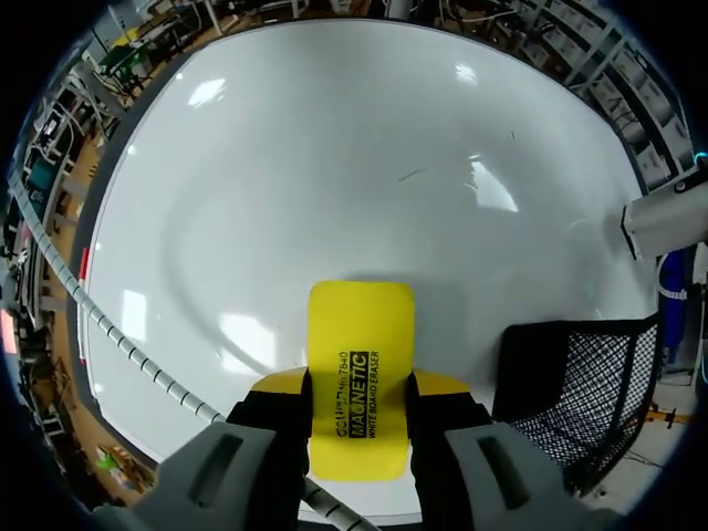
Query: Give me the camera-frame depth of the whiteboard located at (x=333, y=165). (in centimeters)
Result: about 14 centimeters
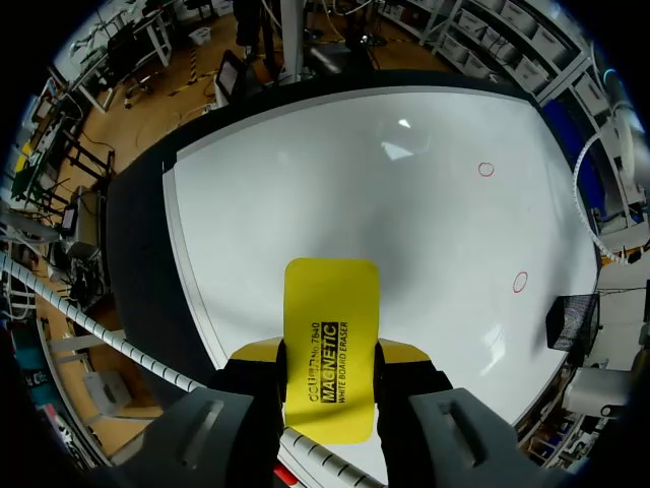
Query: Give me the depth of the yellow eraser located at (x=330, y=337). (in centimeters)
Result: about 9 centimeters
